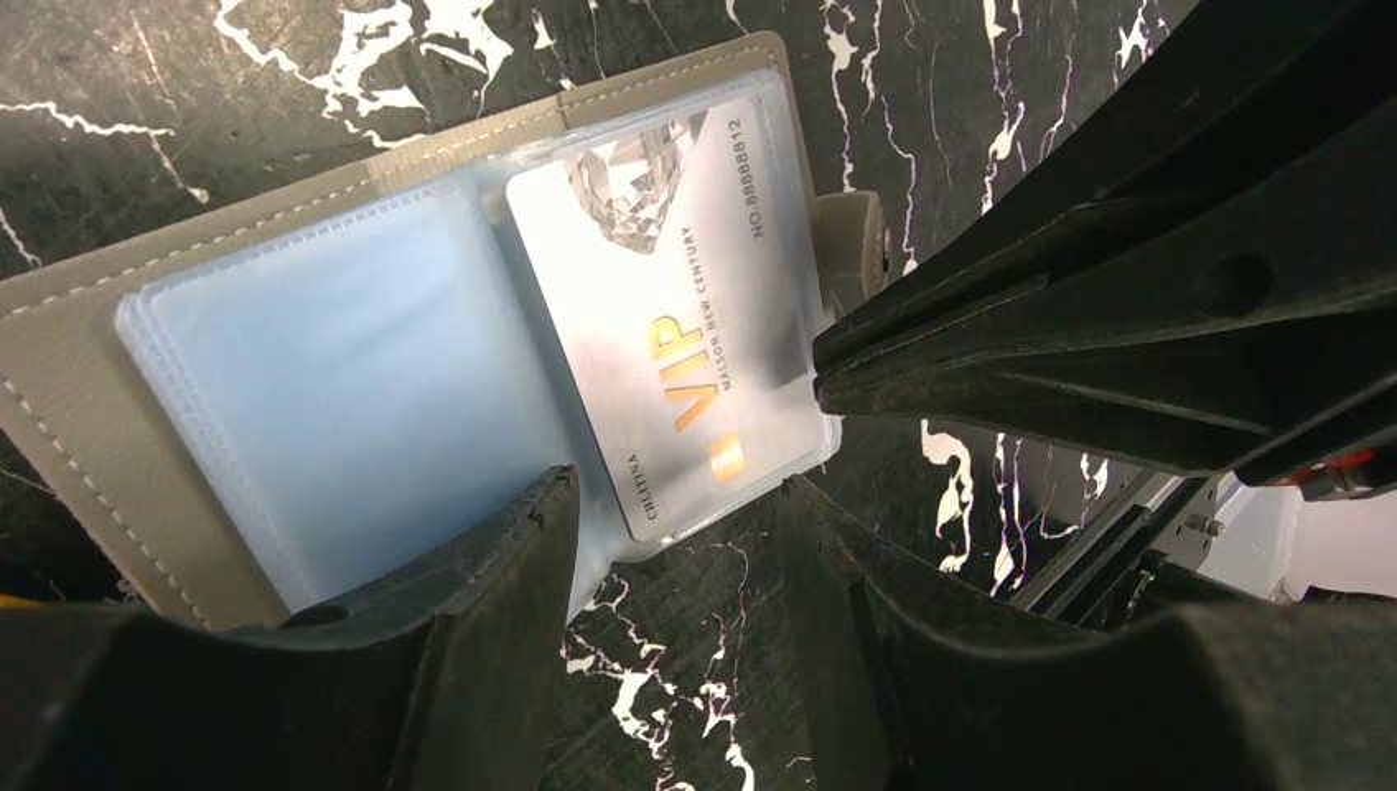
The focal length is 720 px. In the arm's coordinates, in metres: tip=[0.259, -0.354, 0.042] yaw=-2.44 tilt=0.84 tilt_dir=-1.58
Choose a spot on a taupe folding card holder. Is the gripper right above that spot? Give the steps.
Taupe folding card holder: pixel (289, 328)
Going straight down, the gripper lands at: (644, 470)
Offset right in the image ≈ -0.067 m
Offset up in the image ≈ 0.040 m
Image right, in the arm's axes = (cos(yaw), sin(yaw)) = (cos(-2.44), sin(-2.44)) = (-0.764, -0.645)
Image up, in the arm's axes = (-sin(yaw), cos(yaw)) = (0.645, -0.764)
Move = offset right × image right + offset up × image up = -0.067 × (-0.764, -0.645) + 0.040 × (0.645, -0.764) = (0.077, 0.013) m
Target = tip + move = (0.259, -0.354) + (0.077, 0.013) = (0.336, -0.341) m
Length of the move = √(0.077² + 0.013²) = 0.078 m
Lined up (within 0.02 m)? 0.078 ≥ 0.02, so no
